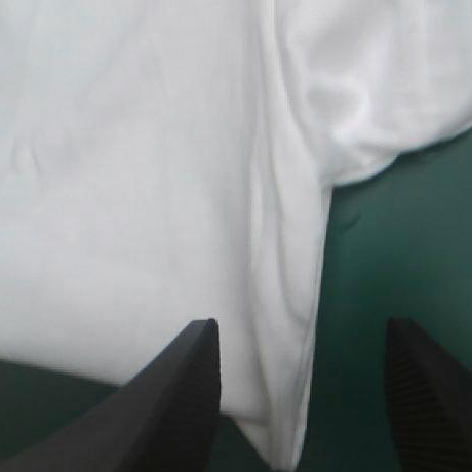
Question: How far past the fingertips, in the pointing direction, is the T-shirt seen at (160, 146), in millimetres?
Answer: 67 mm

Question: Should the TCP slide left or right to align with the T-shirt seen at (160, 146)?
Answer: left

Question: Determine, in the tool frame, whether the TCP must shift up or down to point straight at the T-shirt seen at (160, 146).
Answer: up

